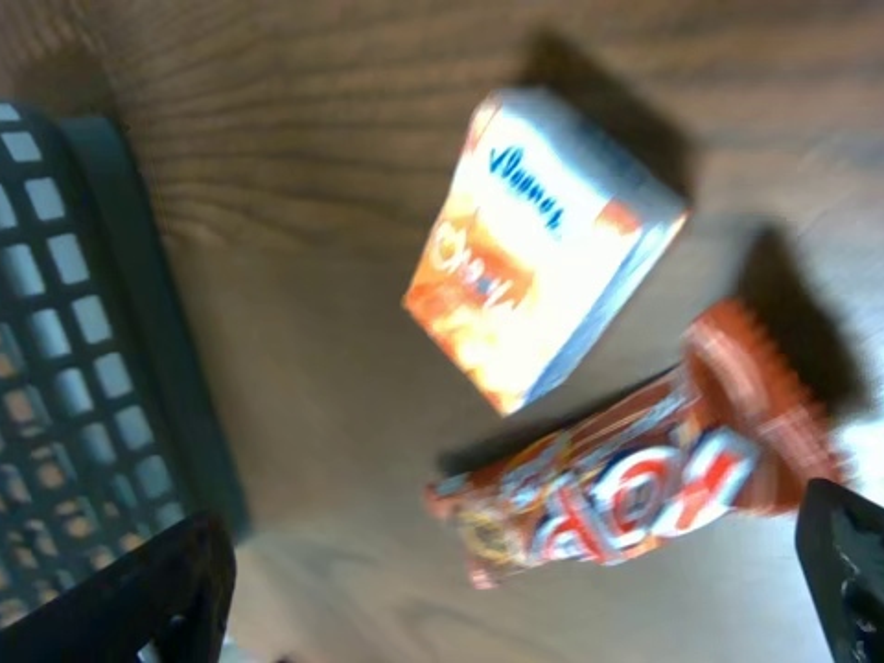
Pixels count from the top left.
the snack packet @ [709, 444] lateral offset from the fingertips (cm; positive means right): 4.5
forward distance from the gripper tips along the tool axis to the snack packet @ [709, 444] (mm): 34
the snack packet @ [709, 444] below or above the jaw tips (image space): above
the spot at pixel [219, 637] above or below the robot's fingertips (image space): below
